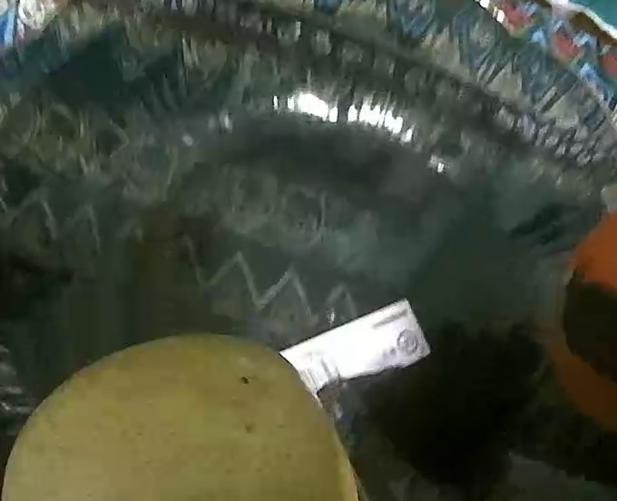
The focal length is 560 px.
Question: Compute the norm of the vector from the surface at column 106, row 350 to the surface at column 307, row 331.
Answer: 6.3 cm

Question: From the camera, how far is the surface at column 160, row 378?
Answer: 8.3 cm

Question: I'd like the distance from the camera to the surface at column 106, row 350.
Answer: 15.8 cm

Question: If I'm looking through this camera, how far away is the surface at column 94, row 476?
Answer: 6.8 cm

Question: Is the surface at column 418, row 275 out past 8 cm from the camera? Yes or no?
Answer: Yes

